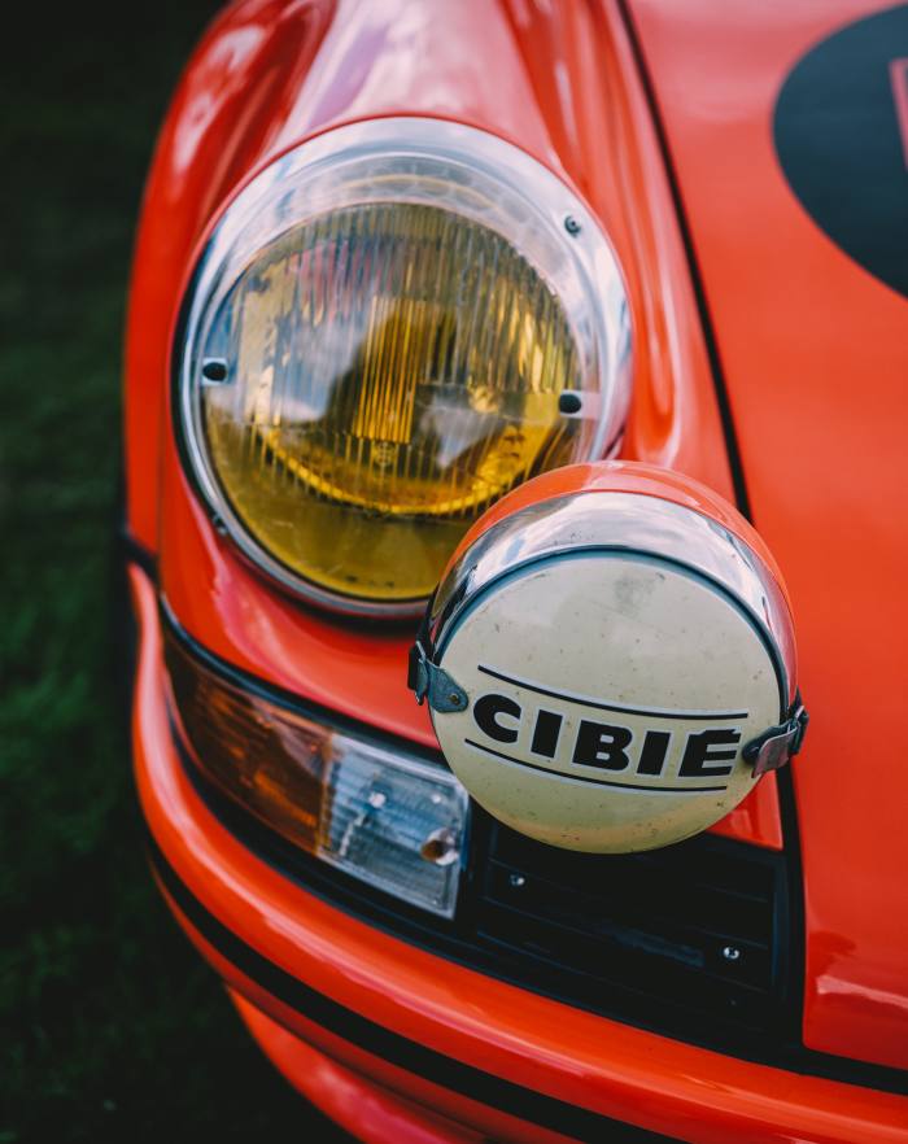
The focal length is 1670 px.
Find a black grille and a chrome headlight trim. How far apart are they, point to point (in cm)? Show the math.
Black grille: at (644, 929), depth ≈ 69.4 cm
Chrome headlight trim: at (406, 179), depth ≈ 72.5 cm
Difference across the image ≈ 33.5 cm
Depth difference = 72.5 - 69.4 = 3.1 cm
Distance = sqrt(difference across the image^2 + depth difference^2) = sqrt(33.5^2 + 3.1^2) = 33.6 cm
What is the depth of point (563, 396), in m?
0.72
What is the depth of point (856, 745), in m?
0.69
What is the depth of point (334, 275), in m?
0.72
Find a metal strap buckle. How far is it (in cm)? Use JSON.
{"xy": [778, 741], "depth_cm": 63.1}
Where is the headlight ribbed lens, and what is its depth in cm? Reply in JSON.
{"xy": [392, 354], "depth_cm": 72.1}
